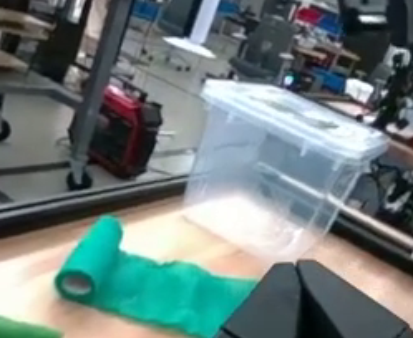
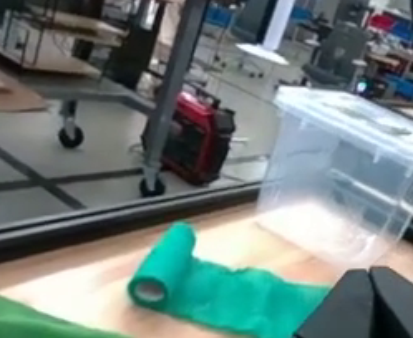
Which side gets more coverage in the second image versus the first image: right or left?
Left
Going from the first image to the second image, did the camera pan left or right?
Left
